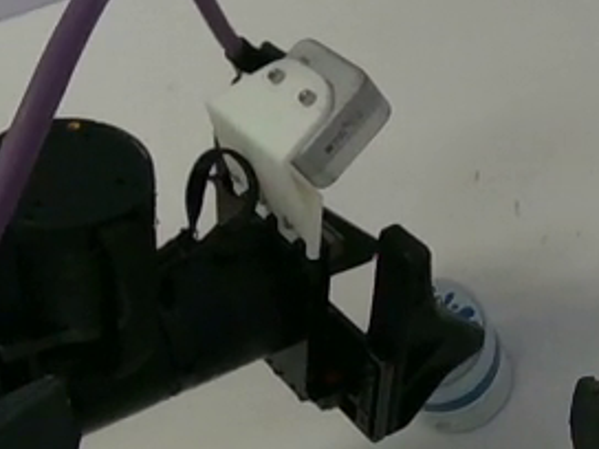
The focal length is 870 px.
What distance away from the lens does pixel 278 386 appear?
0.537 metres

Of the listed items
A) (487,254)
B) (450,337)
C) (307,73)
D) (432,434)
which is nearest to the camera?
(307,73)

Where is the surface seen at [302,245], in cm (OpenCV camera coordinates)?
(0.2, 0.8, 33.7)

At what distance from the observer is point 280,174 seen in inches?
12.30

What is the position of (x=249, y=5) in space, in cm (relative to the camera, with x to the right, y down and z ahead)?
(-3.9, -17.7, 72.2)

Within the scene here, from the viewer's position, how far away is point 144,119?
2.309 ft

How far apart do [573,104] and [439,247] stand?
0.129m

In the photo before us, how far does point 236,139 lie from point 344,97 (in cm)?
4.6

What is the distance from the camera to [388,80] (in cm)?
62.6

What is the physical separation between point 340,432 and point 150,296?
0.240 m

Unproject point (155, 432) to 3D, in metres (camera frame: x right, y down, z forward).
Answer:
(-0.092, 0.134, 0.555)

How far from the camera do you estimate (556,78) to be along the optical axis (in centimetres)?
57.1

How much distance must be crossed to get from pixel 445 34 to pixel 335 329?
333mm

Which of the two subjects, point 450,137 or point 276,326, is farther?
point 450,137

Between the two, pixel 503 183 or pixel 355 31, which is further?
pixel 355 31

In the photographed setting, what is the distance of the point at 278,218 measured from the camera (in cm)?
34.5

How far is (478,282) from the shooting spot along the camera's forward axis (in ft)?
1.704

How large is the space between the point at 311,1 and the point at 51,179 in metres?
0.461

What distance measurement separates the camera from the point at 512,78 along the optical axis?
585 mm

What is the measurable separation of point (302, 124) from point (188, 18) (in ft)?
1.545

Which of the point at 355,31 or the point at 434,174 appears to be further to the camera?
the point at 355,31

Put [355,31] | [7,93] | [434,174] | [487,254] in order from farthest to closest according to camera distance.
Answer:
1. [7,93]
2. [355,31]
3. [434,174]
4. [487,254]

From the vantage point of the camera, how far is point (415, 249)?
1.067 ft
